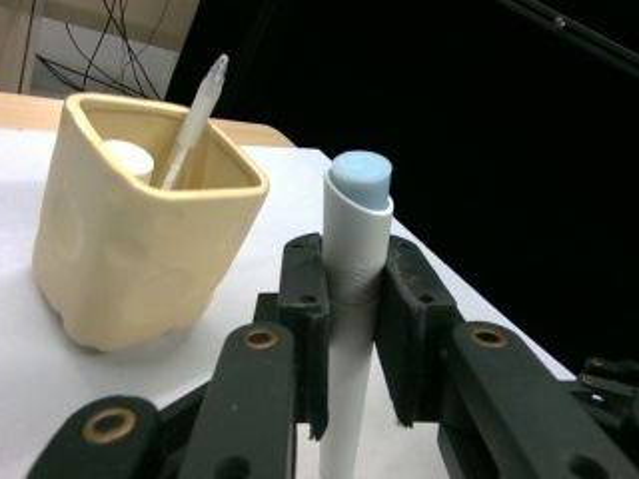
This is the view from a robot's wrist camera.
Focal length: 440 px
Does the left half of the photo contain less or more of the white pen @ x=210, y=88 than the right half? More
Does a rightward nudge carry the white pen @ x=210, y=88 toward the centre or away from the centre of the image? Toward the centre
